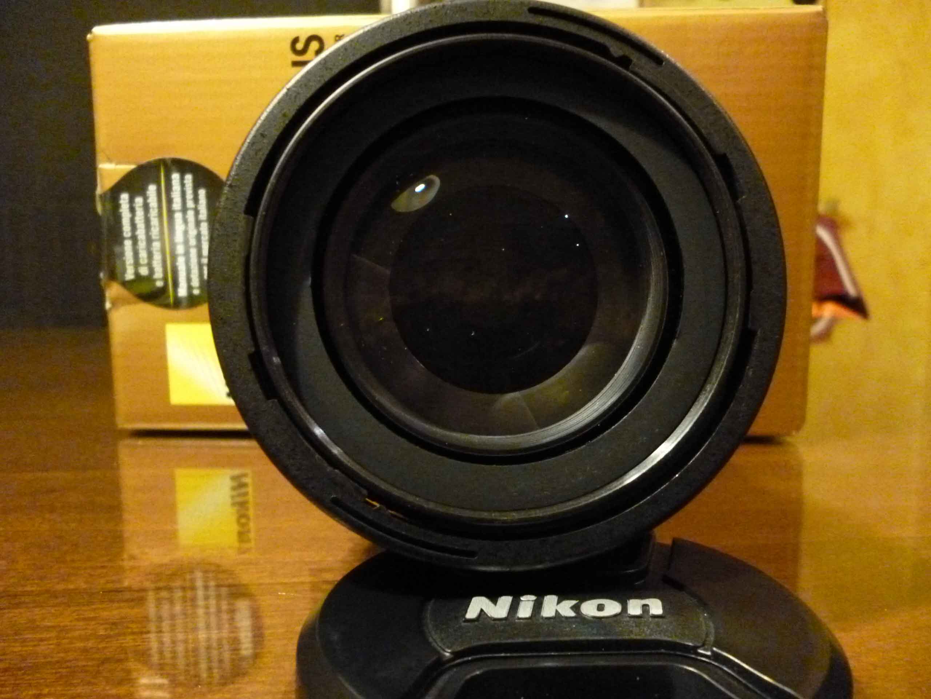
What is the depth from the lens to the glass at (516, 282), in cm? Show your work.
Opposite edges: (320, 282), (670, 282)
True size across the line of sight ≈ 5.5 cm
Size in pixels = 670 − 320 = 350 px
Focal length ≈ 750 px
Distance from the camera = focal length × true size ÷ size in pixels = 750 × 5.5 ÷ 350 = 11.8 cm
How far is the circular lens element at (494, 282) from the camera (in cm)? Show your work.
Opposite edges: (321, 282), (669, 282)
True size across the line of sight ≈ 5.5 cm
Size in pixels = 669 − 321 = 348 px
Distance from the camera = focal length × true size ÷ size in pixels = 750 × 5.5 ÷ 348 = 11.9 cm
